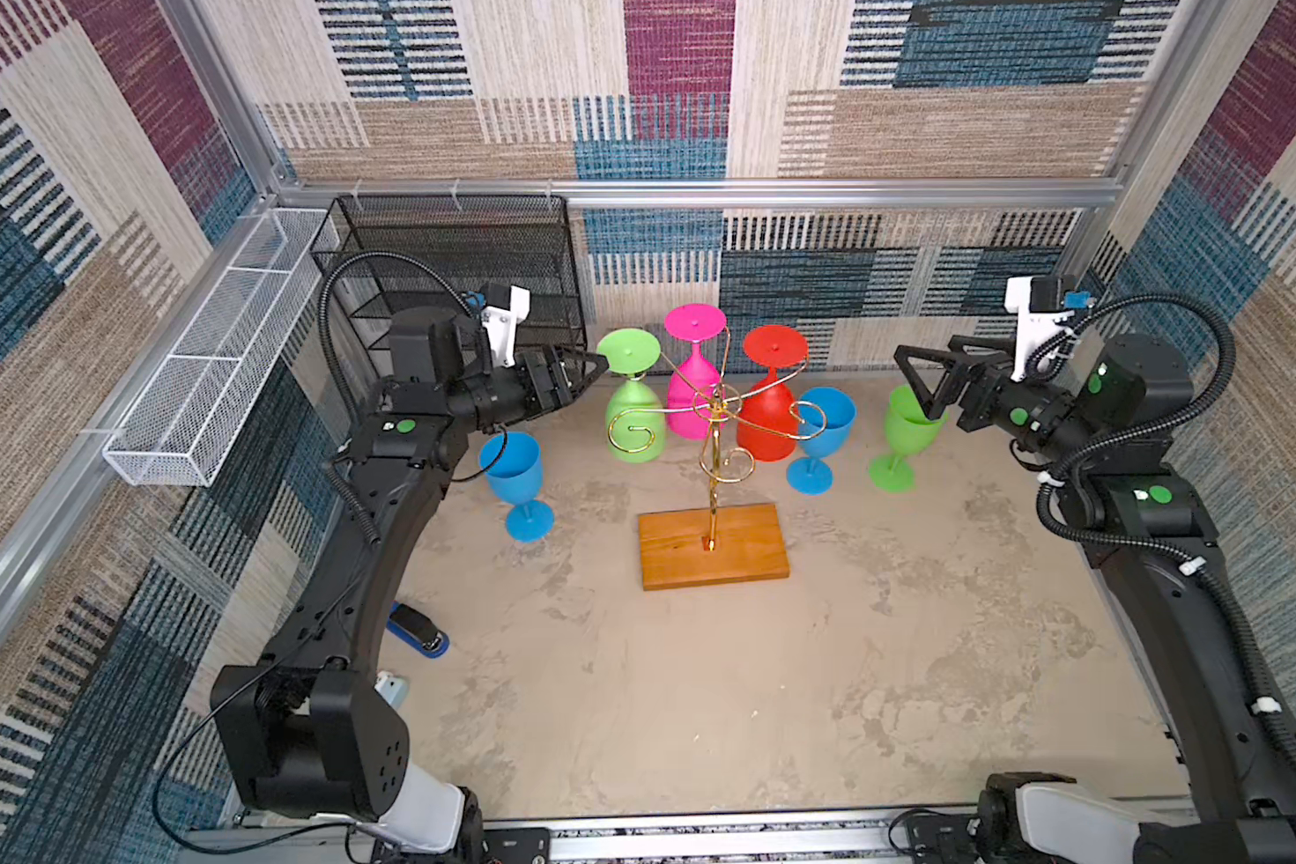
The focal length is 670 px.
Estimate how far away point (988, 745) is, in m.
0.830
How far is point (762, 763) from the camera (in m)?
0.821
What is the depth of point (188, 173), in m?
0.797
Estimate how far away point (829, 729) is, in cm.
84.0
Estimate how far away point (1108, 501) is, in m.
0.508
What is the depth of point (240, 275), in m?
0.841
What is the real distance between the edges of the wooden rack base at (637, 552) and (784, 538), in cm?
22.0
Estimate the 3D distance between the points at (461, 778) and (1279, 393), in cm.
102.7
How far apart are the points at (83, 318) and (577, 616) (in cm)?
64.0
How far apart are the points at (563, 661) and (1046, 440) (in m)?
0.644
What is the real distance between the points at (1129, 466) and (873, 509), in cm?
52.7
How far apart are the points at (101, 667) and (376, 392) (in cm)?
41.1
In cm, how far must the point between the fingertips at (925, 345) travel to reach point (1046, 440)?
15.2
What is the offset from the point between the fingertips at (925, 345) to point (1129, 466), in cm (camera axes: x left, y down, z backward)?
-10.6, 11.8, 15.1
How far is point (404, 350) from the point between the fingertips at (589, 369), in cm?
22.6
